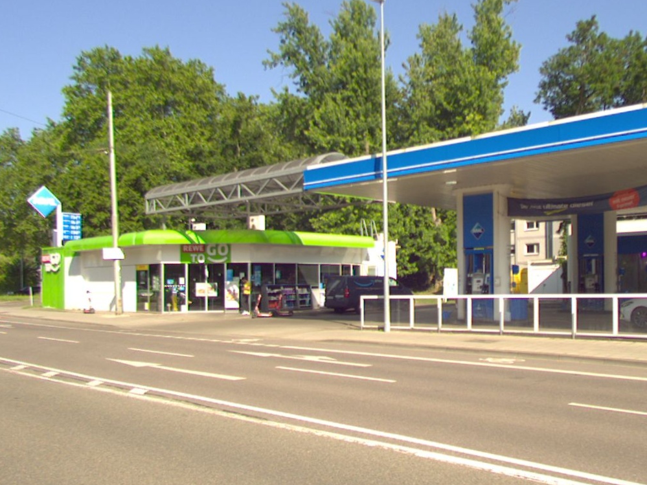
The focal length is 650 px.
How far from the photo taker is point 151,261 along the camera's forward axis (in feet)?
109

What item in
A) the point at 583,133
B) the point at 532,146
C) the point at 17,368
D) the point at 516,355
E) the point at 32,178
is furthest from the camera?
the point at 32,178

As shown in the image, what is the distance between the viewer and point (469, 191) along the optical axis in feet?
74.2

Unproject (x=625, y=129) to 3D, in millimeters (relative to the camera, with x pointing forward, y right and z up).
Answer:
(14843, 7182, 2615)

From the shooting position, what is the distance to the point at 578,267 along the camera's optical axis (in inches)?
1342

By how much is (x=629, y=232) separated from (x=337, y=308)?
1556 centimetres

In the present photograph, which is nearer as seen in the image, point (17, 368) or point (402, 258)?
point (17, 368)

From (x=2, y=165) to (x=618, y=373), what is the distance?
80.5 metres

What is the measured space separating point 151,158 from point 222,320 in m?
32.9

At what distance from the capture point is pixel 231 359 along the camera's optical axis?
531 inches

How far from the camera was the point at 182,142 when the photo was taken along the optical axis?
6190 centimetres

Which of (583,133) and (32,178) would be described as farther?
(32,178)

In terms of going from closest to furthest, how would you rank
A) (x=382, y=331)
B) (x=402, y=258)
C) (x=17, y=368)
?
(x=17, y=368), (x=382, y=331), (x=402, y=258)

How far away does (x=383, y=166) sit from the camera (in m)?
20.5

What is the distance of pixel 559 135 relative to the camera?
16.1 meters

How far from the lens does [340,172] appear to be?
2214 centimetres

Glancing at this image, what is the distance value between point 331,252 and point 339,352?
69.8 feet

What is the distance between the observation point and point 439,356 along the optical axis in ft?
44.8

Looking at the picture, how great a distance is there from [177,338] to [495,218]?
11.0 metres

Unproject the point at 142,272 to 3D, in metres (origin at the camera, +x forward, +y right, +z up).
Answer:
(33.88, -9.03, -1.50)

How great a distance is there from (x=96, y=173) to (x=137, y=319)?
24.7 metres

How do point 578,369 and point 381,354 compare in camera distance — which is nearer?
point 578,369

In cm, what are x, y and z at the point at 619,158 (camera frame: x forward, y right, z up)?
(1735, 824, 228)
